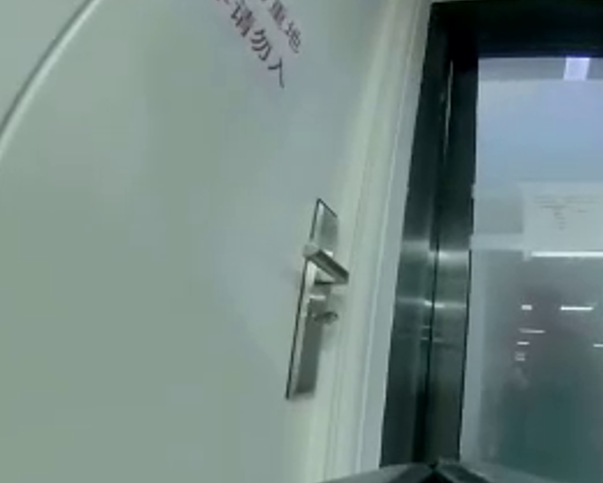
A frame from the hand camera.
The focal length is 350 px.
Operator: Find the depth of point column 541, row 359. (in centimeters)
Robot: Its depth is about 73.1 cm.
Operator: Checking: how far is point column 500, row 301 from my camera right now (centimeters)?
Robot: Around 84.9 cm.
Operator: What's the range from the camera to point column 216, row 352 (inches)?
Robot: Depth: 16.1 in.
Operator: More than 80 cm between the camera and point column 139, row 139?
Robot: No
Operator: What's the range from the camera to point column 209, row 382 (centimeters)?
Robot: It's roughly 39.3 cm from the lens.
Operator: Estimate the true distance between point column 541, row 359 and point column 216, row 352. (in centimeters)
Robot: I get 81.2 cm.
